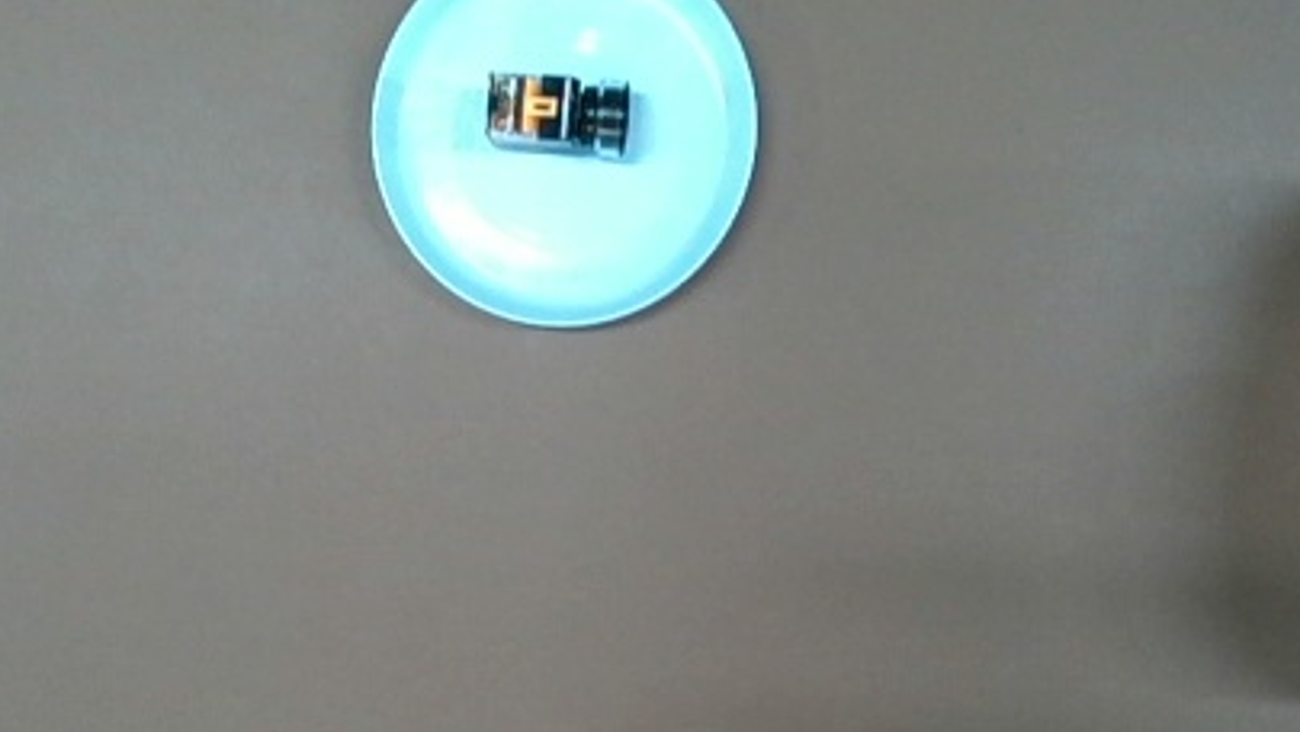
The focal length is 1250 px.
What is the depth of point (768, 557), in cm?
63.6
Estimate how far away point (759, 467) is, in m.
0.630
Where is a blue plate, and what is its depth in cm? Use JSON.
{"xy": [540, 235], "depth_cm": 61.5}
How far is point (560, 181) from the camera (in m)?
0.611
